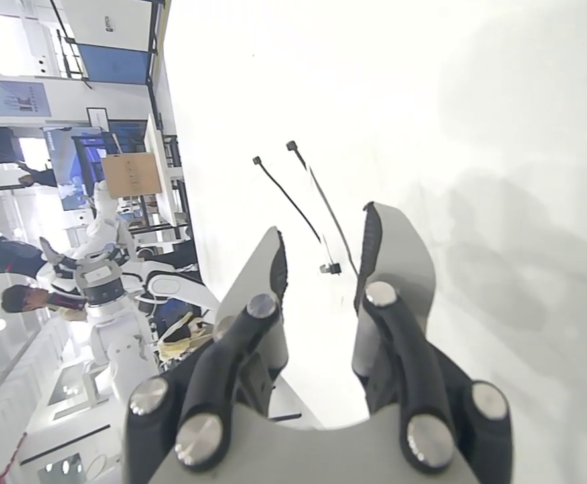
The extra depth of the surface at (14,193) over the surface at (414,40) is 451 cm.
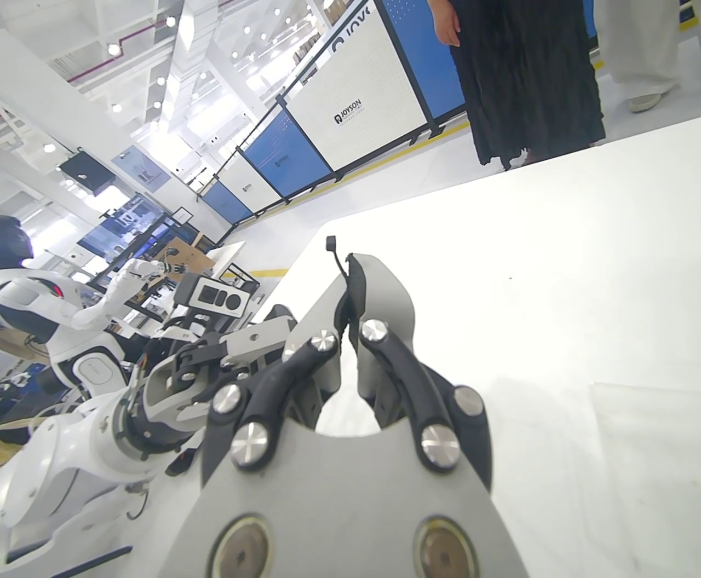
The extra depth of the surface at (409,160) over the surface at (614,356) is 202 cm.
